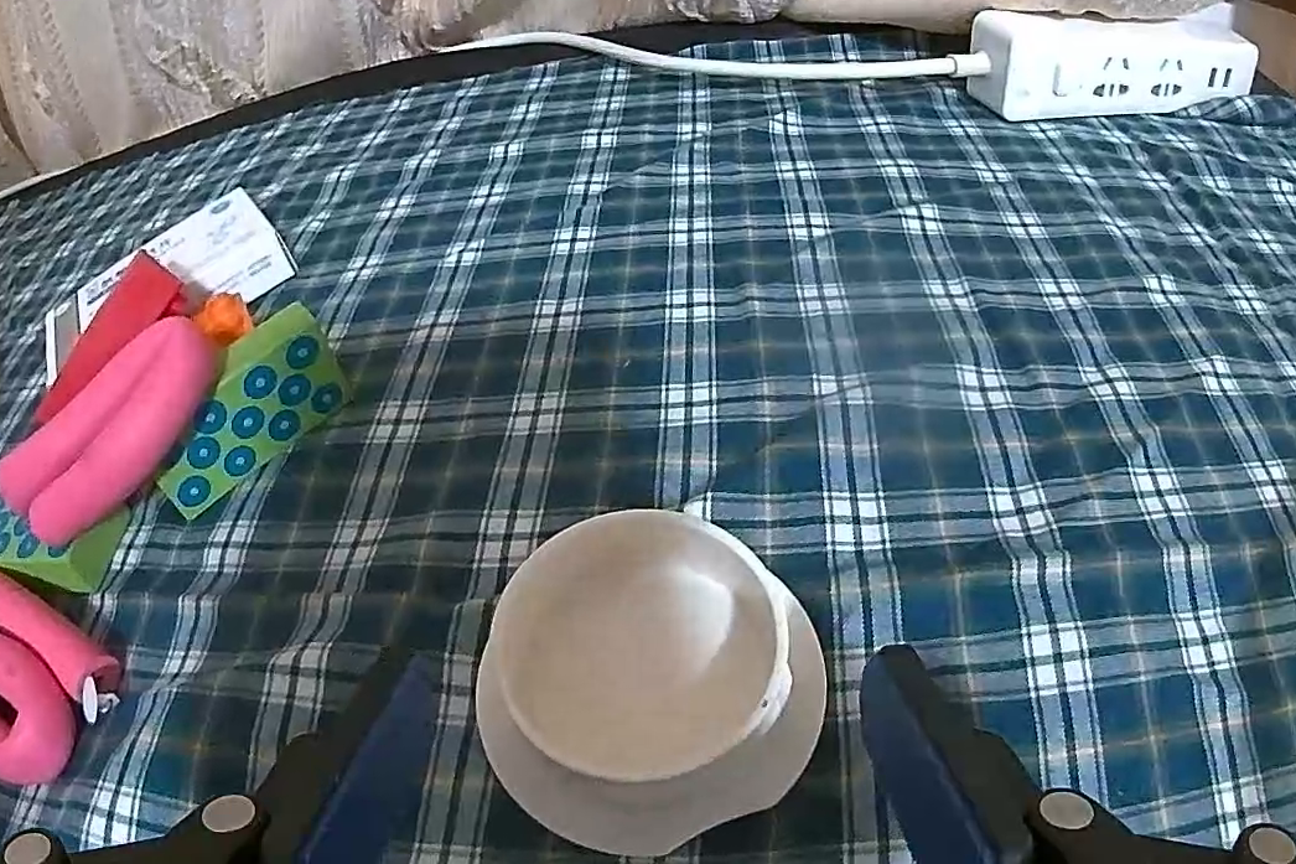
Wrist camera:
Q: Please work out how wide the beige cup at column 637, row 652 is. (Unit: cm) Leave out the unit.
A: 4.4
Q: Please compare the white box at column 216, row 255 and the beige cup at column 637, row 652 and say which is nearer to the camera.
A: beige cup
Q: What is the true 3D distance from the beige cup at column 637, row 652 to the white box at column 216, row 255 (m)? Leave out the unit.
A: 0.226
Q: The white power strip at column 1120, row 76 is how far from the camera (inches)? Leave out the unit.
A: 10.6
